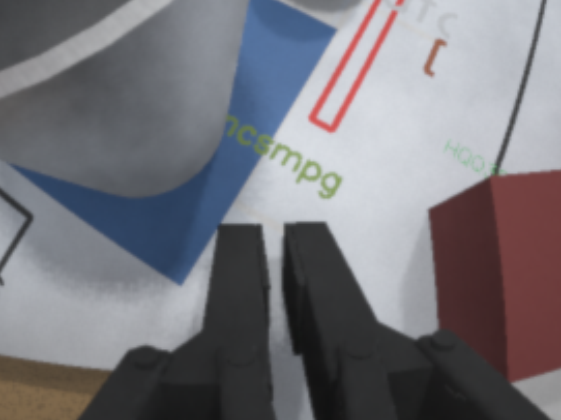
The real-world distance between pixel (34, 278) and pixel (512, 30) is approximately 7.6 inches.
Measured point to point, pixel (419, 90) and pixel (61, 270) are 5.1 inches apart.
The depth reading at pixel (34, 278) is 5.1 inches.
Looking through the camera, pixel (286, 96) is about 5.7 inches away.
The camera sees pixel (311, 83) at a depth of 5.7 inches.
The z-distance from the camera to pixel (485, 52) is 6.0 inches.
